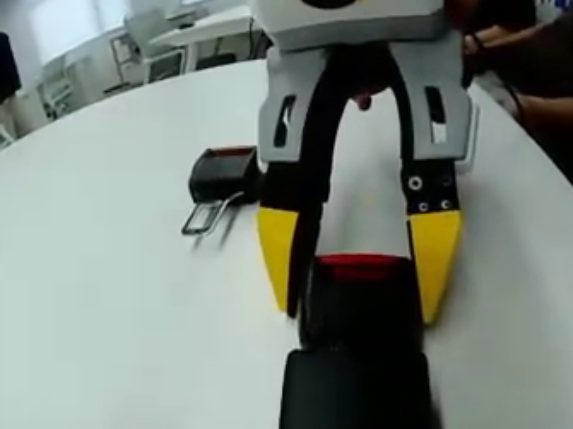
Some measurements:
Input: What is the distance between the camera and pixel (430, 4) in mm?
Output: Around 120 mm
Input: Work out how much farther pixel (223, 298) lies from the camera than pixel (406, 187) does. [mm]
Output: Around 37 mm
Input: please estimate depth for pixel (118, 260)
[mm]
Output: Around 223 mm
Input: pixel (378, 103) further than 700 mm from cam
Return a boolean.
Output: False
